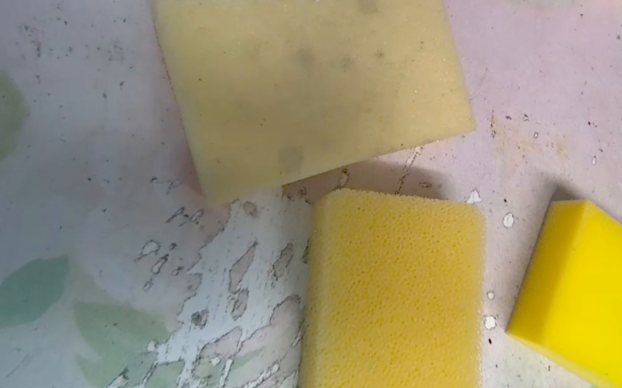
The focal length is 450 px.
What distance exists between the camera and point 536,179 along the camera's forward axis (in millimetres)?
224

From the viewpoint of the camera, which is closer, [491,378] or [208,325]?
[208,325]

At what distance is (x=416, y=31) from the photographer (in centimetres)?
18.8

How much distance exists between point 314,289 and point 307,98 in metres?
0.068

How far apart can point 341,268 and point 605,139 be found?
18.2cm

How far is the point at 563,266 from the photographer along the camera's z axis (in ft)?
0.647

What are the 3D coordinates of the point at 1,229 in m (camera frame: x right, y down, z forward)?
(-0.096, 0.010, 0.174)

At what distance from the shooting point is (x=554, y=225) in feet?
0.699

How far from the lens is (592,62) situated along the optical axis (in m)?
0.237

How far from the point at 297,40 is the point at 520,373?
7.14 inches

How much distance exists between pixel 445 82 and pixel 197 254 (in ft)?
0.390

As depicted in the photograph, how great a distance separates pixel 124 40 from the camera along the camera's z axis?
185 mm

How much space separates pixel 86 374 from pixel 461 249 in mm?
139

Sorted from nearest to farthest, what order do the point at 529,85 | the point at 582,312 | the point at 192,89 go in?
the point at 192,89, the point at 582,312, the point at 529,85

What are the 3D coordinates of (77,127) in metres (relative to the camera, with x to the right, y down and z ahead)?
(-0.078, -0.022, 0.180)

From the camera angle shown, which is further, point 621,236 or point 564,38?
point 564,38

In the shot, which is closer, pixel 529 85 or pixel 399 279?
pixel 399 279

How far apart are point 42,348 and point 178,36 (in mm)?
105

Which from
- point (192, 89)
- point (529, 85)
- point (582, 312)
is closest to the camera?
point (192, 89)

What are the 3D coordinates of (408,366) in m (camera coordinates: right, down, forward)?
(0.038, 0.061, 0.172)

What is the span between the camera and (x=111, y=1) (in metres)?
0.185

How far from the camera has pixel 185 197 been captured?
0.609ft

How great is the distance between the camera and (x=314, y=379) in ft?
0.544
